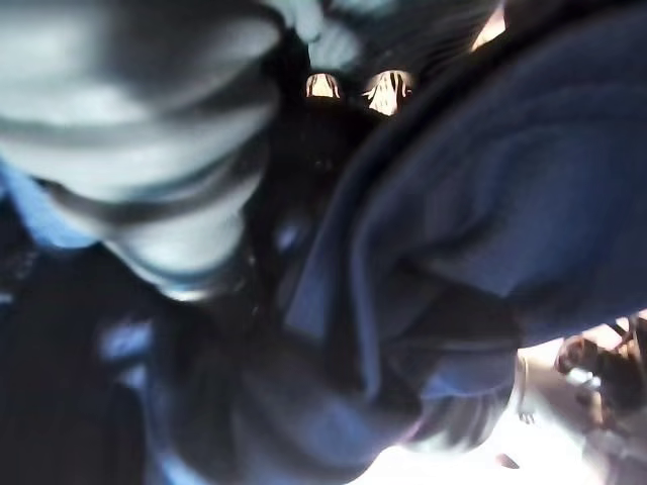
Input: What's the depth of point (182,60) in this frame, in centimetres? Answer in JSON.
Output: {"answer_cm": 7.3}
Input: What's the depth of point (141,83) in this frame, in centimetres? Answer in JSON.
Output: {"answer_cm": 7.2}
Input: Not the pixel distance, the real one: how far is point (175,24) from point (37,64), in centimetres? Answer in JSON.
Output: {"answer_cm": 2.9}
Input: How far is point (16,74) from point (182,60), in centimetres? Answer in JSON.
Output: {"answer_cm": 3.4}
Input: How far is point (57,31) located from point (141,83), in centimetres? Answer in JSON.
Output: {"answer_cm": 1.6}
